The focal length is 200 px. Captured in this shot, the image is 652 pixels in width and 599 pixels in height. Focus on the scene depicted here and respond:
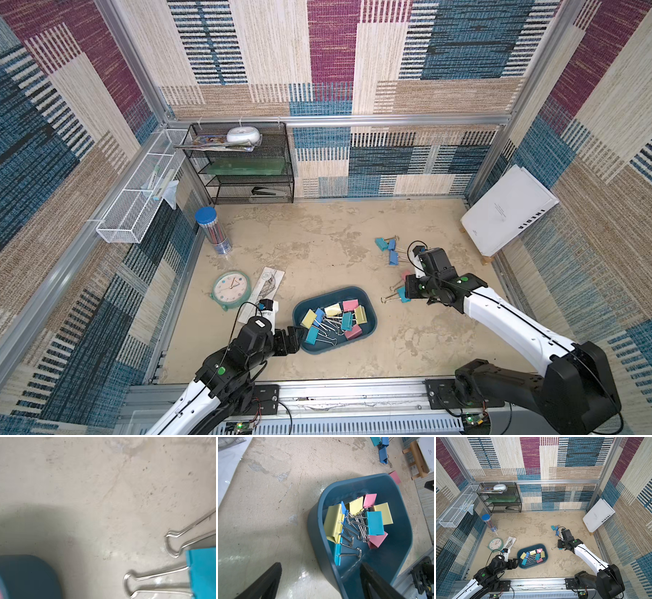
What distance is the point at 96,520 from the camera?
0.733 feet

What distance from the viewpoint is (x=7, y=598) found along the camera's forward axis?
6.95 inches

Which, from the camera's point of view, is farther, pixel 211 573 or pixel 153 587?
pixel 153 587

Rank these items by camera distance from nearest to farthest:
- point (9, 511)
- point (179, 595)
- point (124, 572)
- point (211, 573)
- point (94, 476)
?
point (211, 573) → point (179, 595) → point (124, 572) → point (94, 476) → point (9, 511)

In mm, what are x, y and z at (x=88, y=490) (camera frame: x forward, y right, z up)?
(231, -17, 27)

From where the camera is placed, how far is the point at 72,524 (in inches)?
9.38

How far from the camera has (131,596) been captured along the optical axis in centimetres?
19.7

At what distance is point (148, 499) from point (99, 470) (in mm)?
61

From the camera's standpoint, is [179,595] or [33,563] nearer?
[179,595]

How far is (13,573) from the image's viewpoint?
0.646 feet

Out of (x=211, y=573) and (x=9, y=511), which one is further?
(x=9, y=511)

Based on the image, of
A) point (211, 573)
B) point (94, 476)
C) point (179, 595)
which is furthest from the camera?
point (94, 476)

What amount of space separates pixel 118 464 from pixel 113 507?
0.04m

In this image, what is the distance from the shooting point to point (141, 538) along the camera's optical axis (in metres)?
0.20

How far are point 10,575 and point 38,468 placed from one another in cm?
12.0

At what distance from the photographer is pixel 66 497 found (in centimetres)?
24.4

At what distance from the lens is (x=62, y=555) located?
24.2 cm

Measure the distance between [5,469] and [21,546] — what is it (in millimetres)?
88

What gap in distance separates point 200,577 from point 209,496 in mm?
67

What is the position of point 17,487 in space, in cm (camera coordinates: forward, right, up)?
(28.0, -9.5, 3.3)

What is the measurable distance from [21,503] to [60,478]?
56 millimetres

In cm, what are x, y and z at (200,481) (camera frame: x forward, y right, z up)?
(17.0, 8.2, 3.1)

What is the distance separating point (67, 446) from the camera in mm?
248
